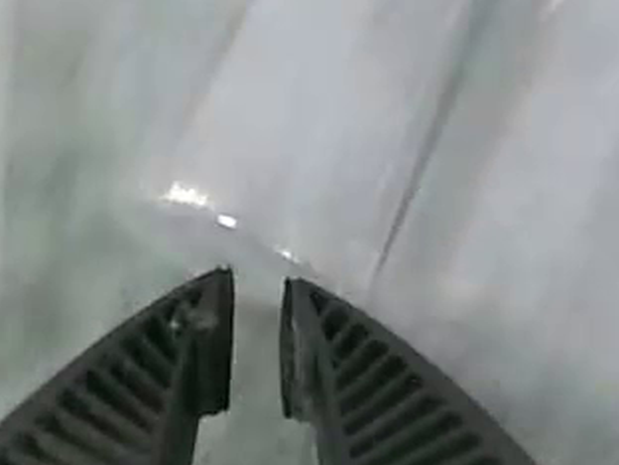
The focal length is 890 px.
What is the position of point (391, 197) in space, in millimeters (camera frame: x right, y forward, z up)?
(15, 162, 6)

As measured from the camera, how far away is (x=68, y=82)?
6.19 inches

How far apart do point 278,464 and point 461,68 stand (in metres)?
0.079

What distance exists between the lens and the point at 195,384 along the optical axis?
4.49 inches

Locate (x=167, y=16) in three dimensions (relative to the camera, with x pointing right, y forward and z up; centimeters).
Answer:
(-2.6, 16.1, 3.9)

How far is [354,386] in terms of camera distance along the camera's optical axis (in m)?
0.107

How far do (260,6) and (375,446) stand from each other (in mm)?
94

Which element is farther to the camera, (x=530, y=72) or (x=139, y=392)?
(x=530, y=72)

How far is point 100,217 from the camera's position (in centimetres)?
15.5

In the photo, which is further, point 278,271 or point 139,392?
point 278,271

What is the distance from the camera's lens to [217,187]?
0.518ft

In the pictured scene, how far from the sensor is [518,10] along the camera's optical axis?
17.1 centimetres

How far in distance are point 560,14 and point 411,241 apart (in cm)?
5.5

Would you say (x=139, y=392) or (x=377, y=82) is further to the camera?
(x=377, y=82)

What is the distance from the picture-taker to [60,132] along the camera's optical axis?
156 mm

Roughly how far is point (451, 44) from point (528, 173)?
2.8 centimetres

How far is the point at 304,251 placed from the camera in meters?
0.158

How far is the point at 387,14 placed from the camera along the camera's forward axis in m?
0.167

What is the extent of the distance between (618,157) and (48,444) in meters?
0.118

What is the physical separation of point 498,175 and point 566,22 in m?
0.034

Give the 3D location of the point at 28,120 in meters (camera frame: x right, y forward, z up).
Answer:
(-0.049, 0.155, 0.020)
